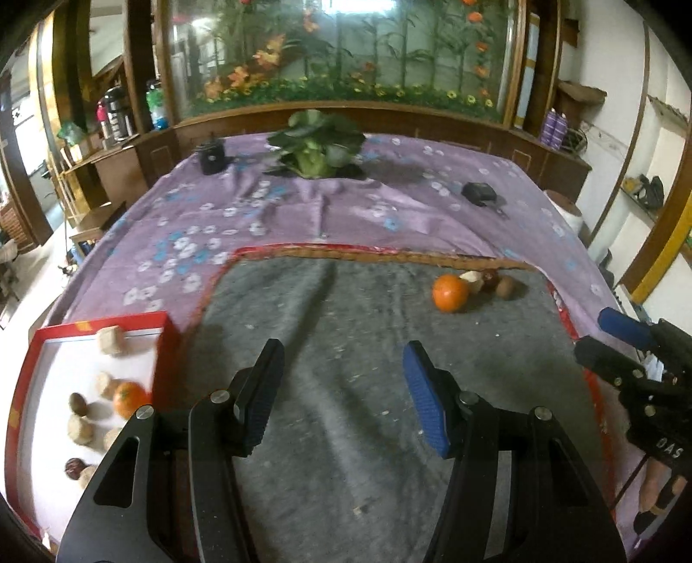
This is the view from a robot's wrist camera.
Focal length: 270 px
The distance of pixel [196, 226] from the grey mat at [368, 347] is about 29.3 centimeters.
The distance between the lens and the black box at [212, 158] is 44.0 centimeters.
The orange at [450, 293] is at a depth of 22.2 centimeters.
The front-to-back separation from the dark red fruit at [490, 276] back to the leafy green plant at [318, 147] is 13.2 centimeters.
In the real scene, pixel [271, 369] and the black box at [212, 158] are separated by 49.7 centimeters, point to point.
